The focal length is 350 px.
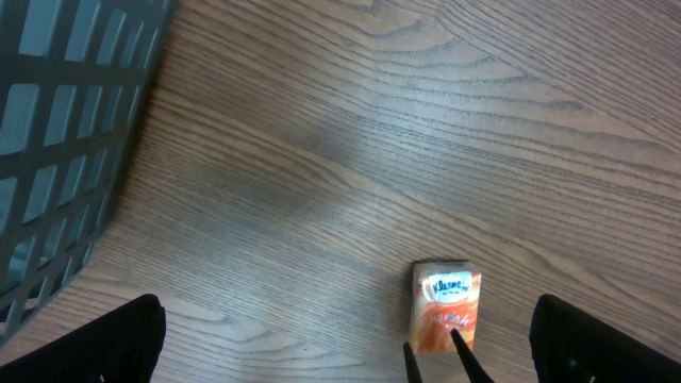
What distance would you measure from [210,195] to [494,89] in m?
0.237

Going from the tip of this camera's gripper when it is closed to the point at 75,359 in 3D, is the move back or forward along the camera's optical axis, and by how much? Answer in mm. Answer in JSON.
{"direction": "back", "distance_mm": 31}

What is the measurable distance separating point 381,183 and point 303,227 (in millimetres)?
73

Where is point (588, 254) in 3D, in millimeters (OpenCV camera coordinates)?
(221, 56, 306)

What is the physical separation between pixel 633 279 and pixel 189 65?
0.421m

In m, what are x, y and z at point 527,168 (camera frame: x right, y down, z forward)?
(0.152, -0.020, 0.283)

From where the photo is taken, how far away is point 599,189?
0.956 feet

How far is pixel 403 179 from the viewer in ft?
0.916

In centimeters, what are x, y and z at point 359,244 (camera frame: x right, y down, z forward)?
(1.4, 4.3, 29.1)

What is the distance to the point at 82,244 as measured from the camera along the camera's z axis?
0.221 meters

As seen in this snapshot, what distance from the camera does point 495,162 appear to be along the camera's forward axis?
0.280 meters

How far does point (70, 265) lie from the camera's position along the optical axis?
21.2cm

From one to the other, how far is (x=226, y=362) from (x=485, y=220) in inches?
10.37

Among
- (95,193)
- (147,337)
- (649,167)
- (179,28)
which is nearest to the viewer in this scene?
(147,337)

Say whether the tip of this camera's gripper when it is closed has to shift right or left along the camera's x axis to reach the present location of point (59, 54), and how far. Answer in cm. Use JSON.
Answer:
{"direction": "left", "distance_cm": 10.4}

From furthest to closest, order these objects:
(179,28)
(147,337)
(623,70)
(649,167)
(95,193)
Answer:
(649,167) → (623,70) → (179,28) → (95,193) → (147,337)

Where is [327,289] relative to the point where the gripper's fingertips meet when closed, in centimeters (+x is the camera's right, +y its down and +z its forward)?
(-1.2, 5.1, 20.5)

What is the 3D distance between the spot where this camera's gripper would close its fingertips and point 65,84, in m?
0.141

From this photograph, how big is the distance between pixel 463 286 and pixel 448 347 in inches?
2.12

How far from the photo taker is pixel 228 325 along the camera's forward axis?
304 mm

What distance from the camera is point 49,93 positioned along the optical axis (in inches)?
5.11

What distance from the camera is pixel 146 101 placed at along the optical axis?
253 mm

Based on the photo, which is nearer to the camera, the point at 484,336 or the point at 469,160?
the point at 469,160

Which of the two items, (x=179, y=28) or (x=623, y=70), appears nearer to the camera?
(x=179, y=28)

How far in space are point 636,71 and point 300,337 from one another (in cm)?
35.3

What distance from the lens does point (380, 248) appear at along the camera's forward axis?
293 mm

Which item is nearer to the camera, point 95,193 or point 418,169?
point 95,193
